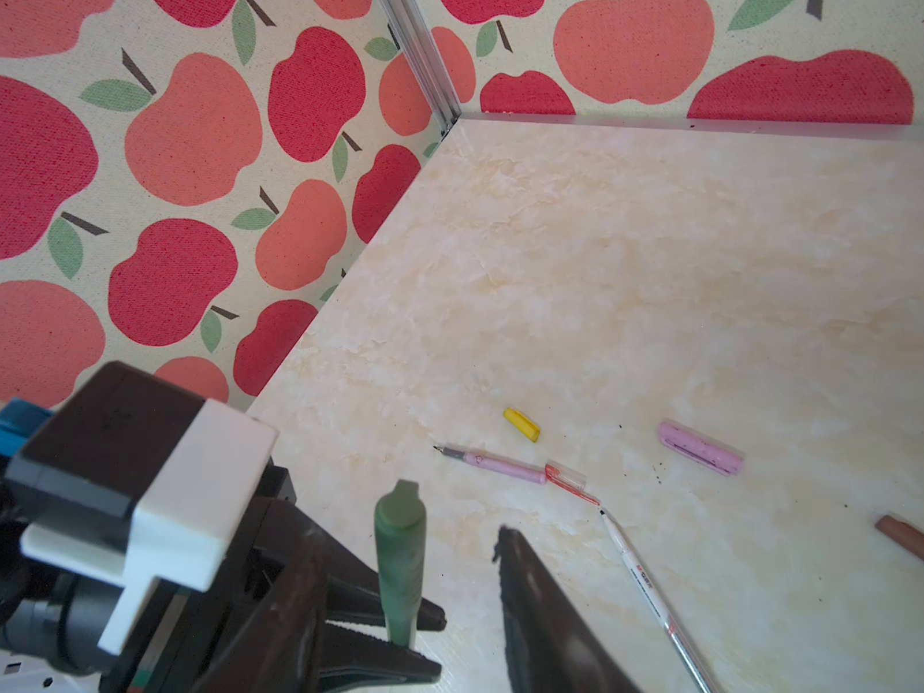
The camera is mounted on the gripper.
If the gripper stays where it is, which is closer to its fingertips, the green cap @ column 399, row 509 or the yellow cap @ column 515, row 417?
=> green cap
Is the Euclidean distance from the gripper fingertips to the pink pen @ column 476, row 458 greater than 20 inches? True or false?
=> false
